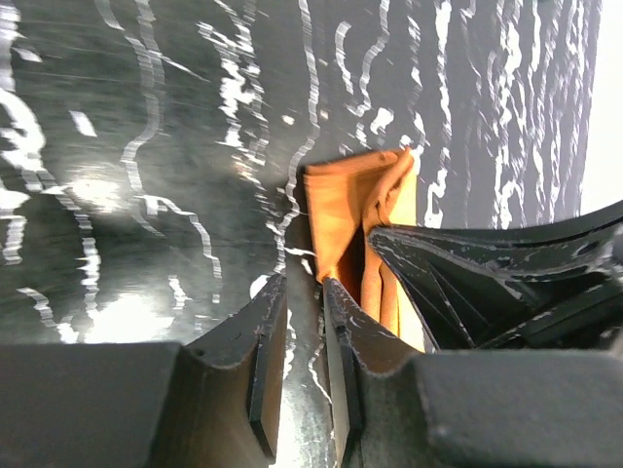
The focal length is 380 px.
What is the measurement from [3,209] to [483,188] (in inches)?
14.45

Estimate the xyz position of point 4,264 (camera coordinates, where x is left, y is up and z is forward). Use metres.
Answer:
(0.117, -0.010, 0.143)

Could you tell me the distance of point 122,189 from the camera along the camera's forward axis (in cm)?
16.5

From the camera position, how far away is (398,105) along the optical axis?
273mm

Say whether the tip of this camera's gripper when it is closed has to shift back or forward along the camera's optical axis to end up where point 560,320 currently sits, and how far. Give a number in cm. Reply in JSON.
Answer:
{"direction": "back", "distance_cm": 2.0}

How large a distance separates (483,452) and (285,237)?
0.654 ft

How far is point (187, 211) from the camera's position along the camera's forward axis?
7.29 inches

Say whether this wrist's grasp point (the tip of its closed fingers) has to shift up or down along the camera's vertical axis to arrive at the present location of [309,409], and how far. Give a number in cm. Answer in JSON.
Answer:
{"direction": "down", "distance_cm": 9.9}

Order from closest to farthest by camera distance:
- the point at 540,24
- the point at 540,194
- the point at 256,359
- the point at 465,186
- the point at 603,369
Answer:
the point at 603,369 → the point at 256,359 → the point at 465,186 → the point at 540,24 → the point at 540,194

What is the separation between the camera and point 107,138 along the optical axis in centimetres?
15.8

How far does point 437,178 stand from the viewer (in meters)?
0.32

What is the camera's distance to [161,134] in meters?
0.17

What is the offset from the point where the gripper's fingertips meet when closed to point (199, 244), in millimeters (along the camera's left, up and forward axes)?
(56, 16, 43)

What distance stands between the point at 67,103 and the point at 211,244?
0.283ft

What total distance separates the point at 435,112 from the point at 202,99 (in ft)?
0.64

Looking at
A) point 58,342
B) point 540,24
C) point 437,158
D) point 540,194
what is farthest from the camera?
point 540,194

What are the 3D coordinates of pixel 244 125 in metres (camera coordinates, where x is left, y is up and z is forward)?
(0.036, 0.059, 0.198)

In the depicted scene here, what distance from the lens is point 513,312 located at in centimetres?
15.4

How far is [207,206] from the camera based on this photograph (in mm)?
192

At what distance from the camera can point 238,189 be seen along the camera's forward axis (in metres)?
0.20

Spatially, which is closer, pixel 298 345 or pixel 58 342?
pixel 58 342

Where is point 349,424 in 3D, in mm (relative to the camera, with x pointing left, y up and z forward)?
(-6, -31, 63)

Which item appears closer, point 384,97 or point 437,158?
point 384,97

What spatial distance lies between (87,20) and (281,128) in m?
0.10

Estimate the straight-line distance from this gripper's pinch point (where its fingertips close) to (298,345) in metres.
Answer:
0.11

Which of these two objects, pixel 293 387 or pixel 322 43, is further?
pixel 293 387

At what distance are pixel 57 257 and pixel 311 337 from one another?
0.506 feet
